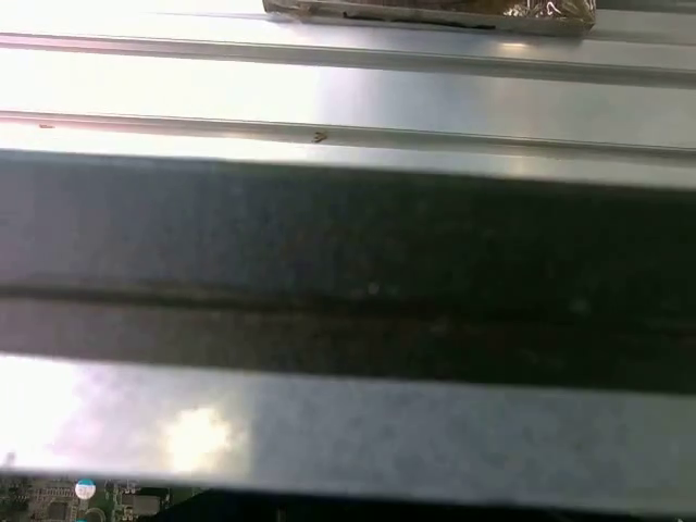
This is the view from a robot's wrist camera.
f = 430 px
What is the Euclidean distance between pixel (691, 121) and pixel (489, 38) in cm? approx 10.5 centimetres
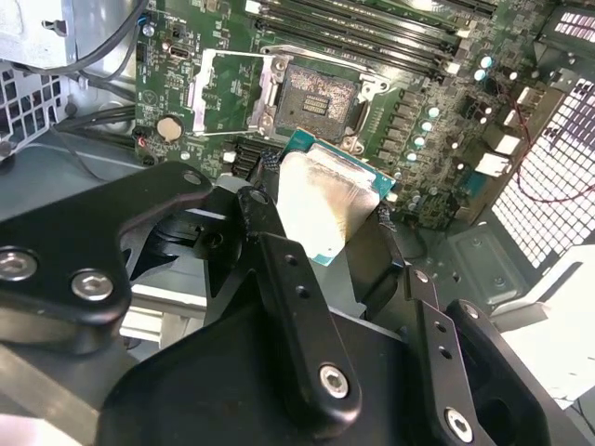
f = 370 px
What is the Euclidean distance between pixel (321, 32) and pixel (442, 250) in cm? approx 20.2 centimetres
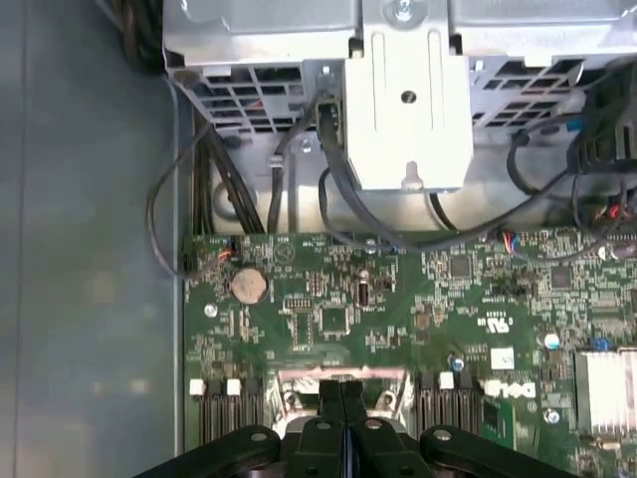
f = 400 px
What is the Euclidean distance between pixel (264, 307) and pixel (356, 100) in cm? approx 13.0 centimetres
